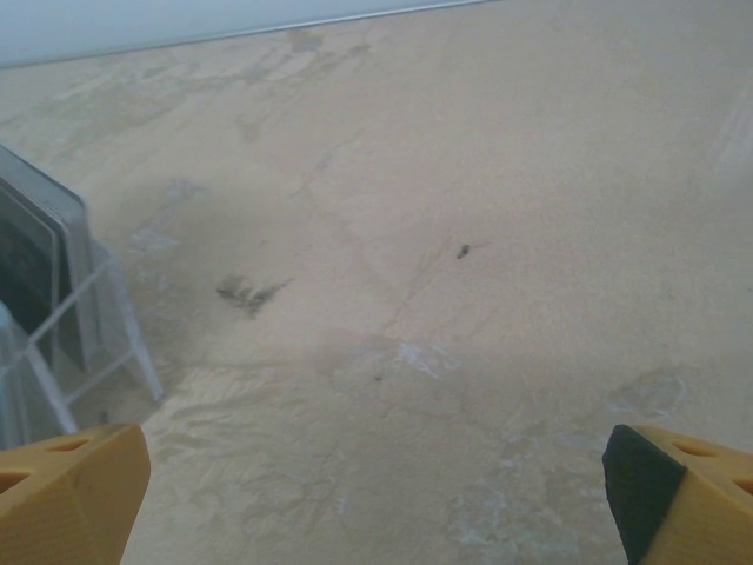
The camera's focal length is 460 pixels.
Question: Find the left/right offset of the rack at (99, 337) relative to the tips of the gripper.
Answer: Left: 93 millimeters.

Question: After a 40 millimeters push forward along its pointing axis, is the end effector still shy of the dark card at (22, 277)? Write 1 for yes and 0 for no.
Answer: 1

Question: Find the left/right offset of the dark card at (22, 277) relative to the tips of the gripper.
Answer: Left: 117 millimeters.

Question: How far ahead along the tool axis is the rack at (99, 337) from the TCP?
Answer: 59 millimeters.

